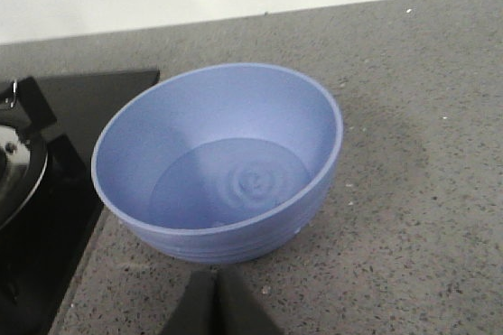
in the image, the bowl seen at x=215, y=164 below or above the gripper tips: above
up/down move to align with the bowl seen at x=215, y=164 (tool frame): down by 32 mm
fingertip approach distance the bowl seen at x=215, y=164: 213 mm
